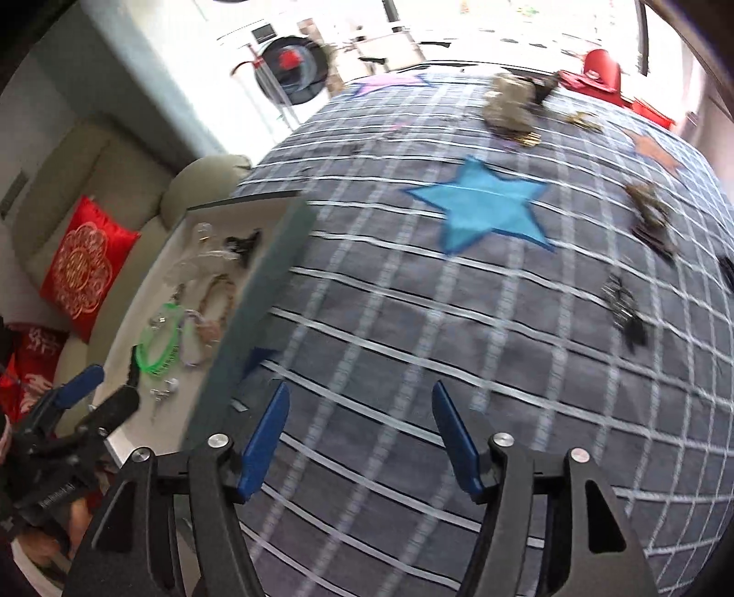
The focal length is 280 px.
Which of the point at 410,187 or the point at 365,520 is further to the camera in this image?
the point at 410,187

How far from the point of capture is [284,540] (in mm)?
133

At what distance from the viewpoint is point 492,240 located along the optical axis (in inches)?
7.25

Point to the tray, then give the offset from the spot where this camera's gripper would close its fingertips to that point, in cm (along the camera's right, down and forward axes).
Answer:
[257, 294], offset (-7.5, -5.1, 6.8)

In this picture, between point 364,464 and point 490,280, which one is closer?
point 364,464

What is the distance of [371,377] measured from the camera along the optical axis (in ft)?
0.554

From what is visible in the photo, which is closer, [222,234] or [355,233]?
[355,233]

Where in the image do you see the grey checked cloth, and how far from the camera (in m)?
(459, 345), 0.160 m

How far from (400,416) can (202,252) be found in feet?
0.759

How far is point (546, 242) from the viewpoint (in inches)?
6.69

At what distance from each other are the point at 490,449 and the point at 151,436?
0.279 metres

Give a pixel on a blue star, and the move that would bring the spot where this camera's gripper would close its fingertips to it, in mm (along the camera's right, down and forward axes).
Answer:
[482,207], offset (98, -122, 72)

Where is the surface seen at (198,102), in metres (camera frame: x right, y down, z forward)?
(-0.549, -0.723, 0.641)

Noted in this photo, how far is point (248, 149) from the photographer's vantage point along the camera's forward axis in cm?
95.2

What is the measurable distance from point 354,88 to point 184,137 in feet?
2.105

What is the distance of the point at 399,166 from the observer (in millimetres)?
253

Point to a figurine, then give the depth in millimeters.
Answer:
(512, 108), 218 millimeters

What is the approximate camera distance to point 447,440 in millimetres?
88

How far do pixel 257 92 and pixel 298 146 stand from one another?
1055 mm

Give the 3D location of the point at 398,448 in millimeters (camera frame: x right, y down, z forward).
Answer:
(22, 75, 144)

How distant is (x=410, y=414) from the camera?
151mm
